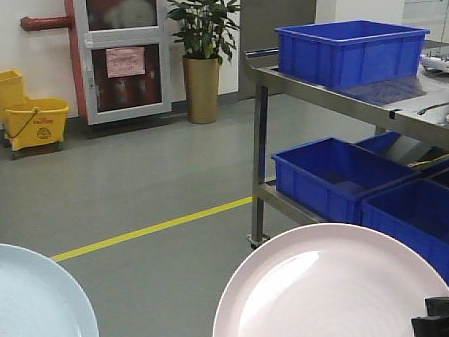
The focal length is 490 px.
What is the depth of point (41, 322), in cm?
41.1
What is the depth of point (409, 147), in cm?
217.8
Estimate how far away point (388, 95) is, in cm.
167.7
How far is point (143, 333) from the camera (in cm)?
187.9
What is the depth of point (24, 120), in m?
3.264
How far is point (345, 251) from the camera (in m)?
0.405
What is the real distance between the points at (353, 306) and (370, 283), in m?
0.023
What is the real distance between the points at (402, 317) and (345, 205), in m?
1.405
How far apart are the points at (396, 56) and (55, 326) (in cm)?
169.1
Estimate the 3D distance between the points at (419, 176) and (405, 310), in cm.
160.3
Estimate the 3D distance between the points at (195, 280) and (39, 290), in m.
1.775
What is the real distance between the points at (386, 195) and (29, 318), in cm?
149.8
